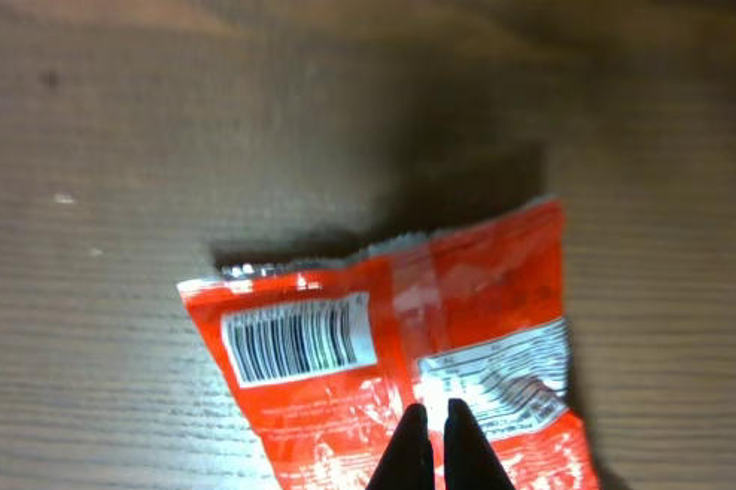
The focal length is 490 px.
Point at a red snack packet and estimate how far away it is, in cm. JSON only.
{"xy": [389, 328], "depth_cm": 12.8}
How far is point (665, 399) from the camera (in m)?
0.176
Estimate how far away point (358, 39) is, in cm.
14.7
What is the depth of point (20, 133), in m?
0.145
